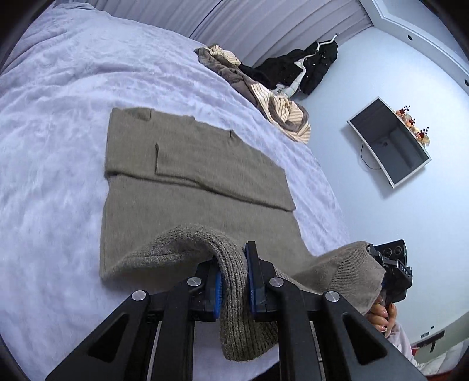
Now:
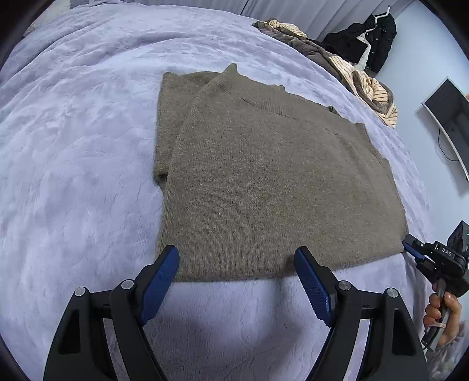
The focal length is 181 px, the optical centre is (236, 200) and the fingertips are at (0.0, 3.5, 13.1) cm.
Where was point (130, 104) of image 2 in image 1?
[91, 128]
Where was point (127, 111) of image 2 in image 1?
[90, 133]
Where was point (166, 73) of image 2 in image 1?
[114, 108]
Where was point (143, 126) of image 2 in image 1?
[99, 144]
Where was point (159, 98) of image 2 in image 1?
[109, 126]
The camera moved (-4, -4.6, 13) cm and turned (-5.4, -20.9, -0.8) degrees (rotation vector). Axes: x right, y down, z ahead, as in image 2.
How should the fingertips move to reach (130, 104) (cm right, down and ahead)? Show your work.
In image 1: (91, 128)
Lens distortion: too large to triangulate
Estimated depth ≈ 15.8 cm
Right of the camera ≈ -11.9 cm
Down from the camera ≈ -10.8 cm
From the fingertips = (right, down, depth) - fingertips = (-11.9, -10.8, 15.8) - (0.0, 3.5, 13.1) = (-11.9, -14.3, 2.7) cm
Is that point where the fingertips would close? no
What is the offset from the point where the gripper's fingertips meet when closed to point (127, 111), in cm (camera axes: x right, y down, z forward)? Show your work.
In image 1: (90, 133)
Lens distortion: too large to triangulate
Estimated depth ≈ 15.3 cm
Right of the camera ≈ -11.7 cm
Down from the camera ≈ -9.6 cm
From the fingertips = (right, down, depth) - fingertips = (-11.7, -9.6, 15.3) - (0.0, 3.5, 13.1) = (-11.7, -13.1, 2.2) cm
Is that point where the fingertips would close? no
